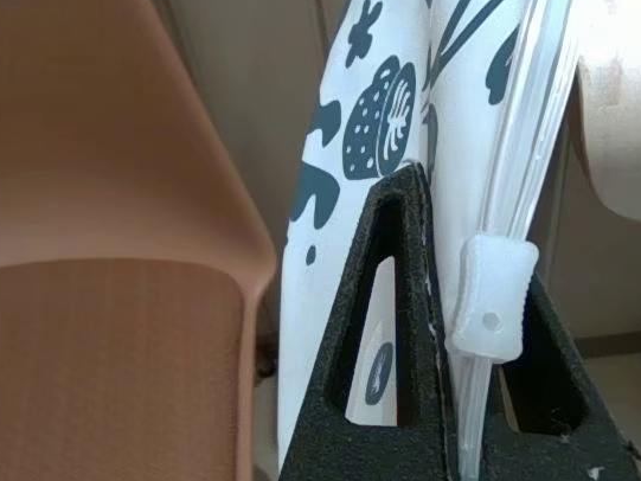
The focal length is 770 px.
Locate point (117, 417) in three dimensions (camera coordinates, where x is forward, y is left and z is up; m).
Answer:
(0.542, 0.139, -0.122)

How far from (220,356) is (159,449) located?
8.5 centimetres

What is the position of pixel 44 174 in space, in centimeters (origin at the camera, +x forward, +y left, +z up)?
(67.6, 23.8, 5.7)

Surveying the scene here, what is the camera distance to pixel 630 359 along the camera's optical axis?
4.260 feet

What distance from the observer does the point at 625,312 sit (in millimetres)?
1225

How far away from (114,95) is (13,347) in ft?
0.694

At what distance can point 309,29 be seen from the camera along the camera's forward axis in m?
0.725

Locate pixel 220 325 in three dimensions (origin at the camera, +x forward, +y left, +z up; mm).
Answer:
(596, 75, -65)

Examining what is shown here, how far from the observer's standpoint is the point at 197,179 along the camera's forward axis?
631 millimetres

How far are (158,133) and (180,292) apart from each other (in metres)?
0.129

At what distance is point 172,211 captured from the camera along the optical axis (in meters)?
0.675

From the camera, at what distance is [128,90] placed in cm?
60.4

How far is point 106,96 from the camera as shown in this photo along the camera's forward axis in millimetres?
613

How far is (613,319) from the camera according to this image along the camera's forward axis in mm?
1239

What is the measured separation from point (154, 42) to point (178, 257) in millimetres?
205

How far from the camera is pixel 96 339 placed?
60.5cm
